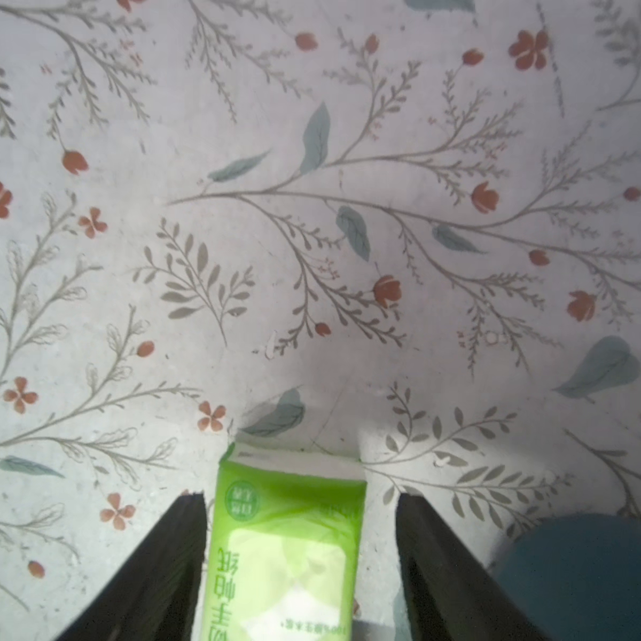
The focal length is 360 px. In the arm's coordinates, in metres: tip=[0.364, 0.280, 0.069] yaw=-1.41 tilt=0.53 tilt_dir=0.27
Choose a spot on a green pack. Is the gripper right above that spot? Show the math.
Green pack: pixel (288, 497)
Spot straight below the gripper: (306, 481)
Gap right in the picture ~ -0.006 m
Gap up in the picture ~ -0.005 m
Picture right, in the arm's axes = (cos(yaw), sin(yaw)) = (cos(-1.41), sin(-1.41)) = (0.160, -0.987)
Picture up, in the arm's axes = (-sin(yaw), cos(yaw)) = (0.987, 0.160)
Move = gap right * picture right + gap up * picture up = -0.006 * (0.160, -0.987) + (-0.005) * (0.987, 0.160) = (-0.006, 0.005) m
New position = tip + move = (0.364, 0.280) + (-0.006, 0.005) = (0.358, 0.285) m
Distance to move = sqrt((-0.006)**2 + 0.005**2) = 0.008 m
Lined up (within 0.02 m)? 0.008 < 0.02, so yes
